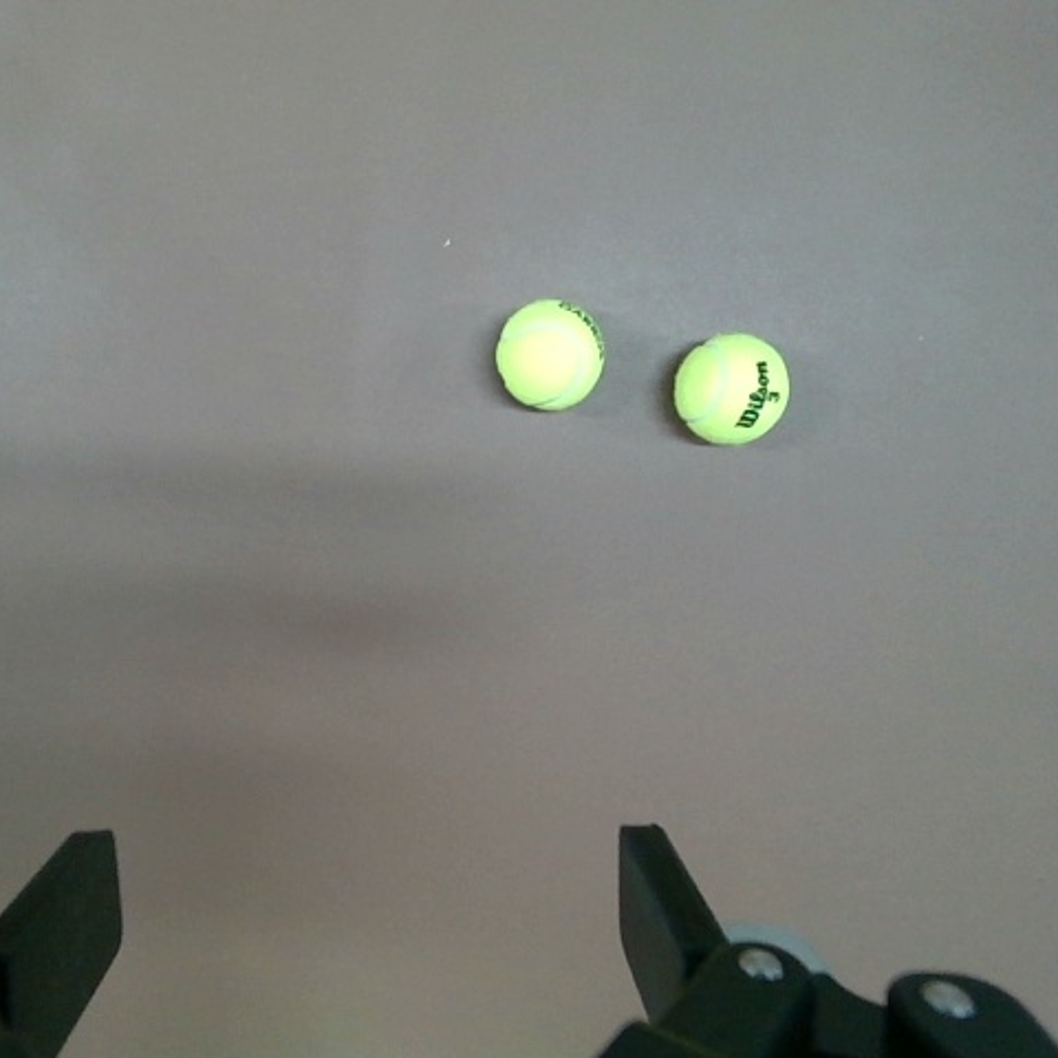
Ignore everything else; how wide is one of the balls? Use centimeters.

6.4

